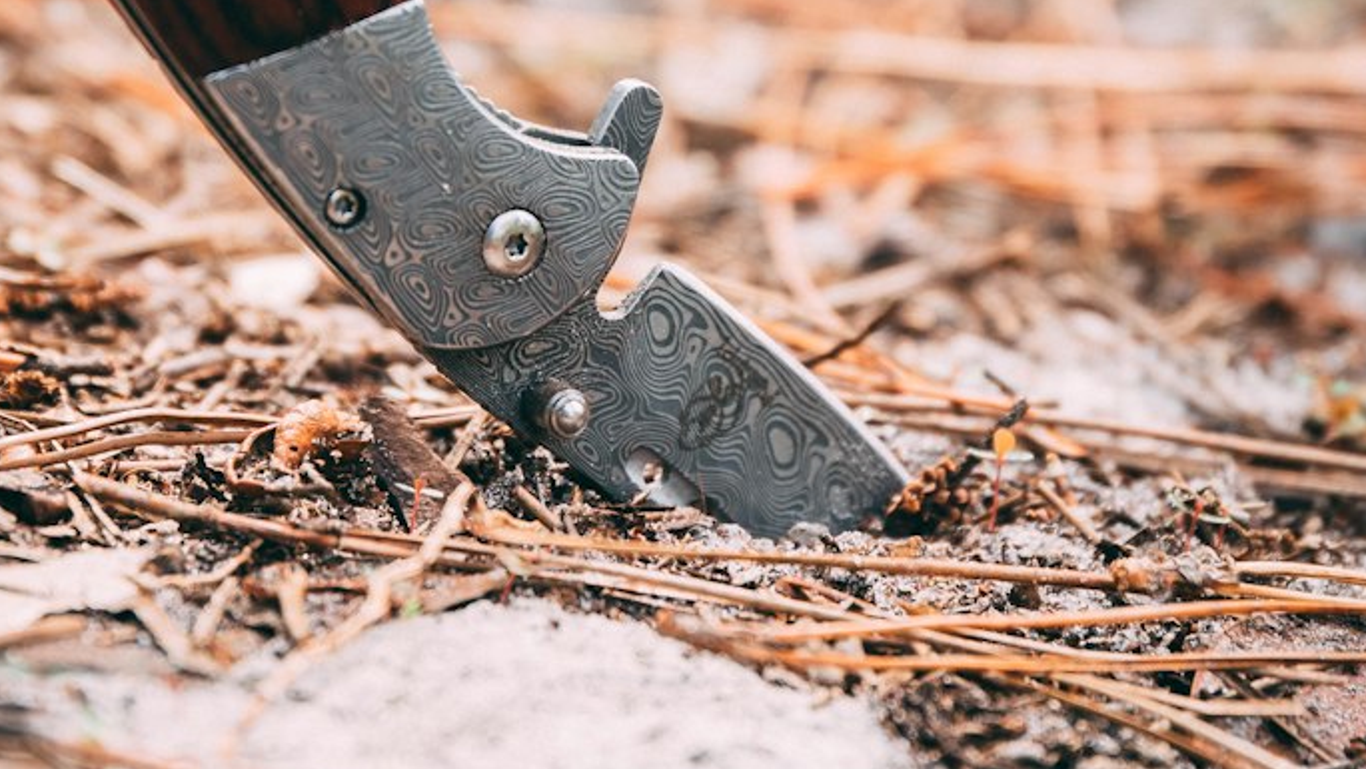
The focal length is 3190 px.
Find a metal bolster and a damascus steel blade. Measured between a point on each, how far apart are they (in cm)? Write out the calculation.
Metal bolster: pixel (438, 176), depth ≈ 29.0 cm
Damascus steel blade: pixel (683, 408), depth ≈ 30.6 cm
Gap across the image ≈ 3.3 cm
Depth gap = 30.6 − 29.0 = 1.6 cm
Straight-line distance = √(gap across the image² + depth gap²) = √(3.3² + 1.6²) = 3.7 cm
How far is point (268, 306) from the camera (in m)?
0.336
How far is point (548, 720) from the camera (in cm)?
27.9
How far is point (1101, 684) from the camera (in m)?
0.298
